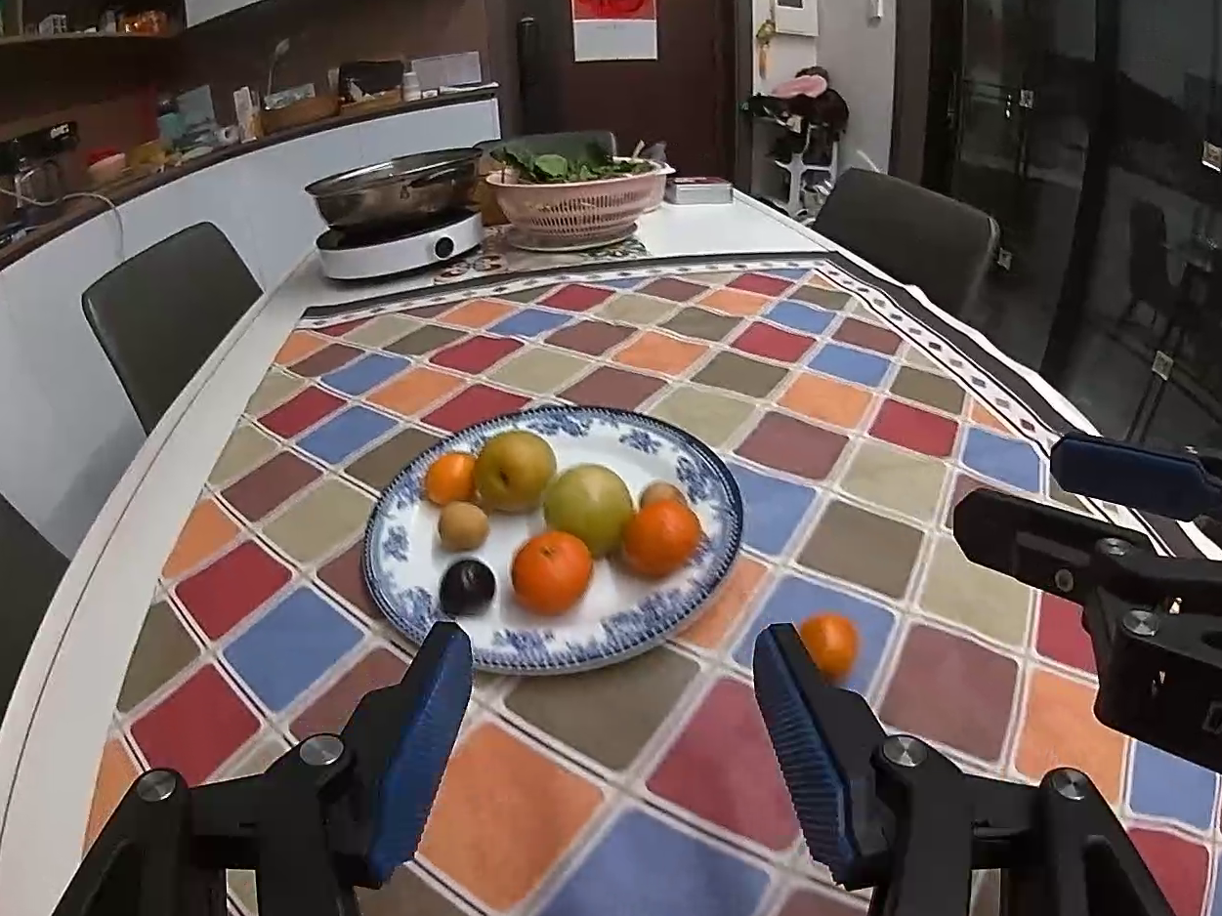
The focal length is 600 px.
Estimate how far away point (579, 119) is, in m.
2.065
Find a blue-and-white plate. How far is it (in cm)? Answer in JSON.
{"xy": [621, 614], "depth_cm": 28.5}
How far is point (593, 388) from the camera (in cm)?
47.8
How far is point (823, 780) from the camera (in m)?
0.073
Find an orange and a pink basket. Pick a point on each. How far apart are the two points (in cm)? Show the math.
Orange: pixel (551, 570), depth: about 28.1 cm
Pink basket: pixel (572, 213), depth: about 72.7 cm
Offset across the image: about 39.4 cm
Depth offset = 72.7 - 28.1 = 44.6 cm
Distance = sqrt(offset across the image^2 + depth offset^2) = sqrt(39.4^2 + 44.6^2) = 59.5 cm
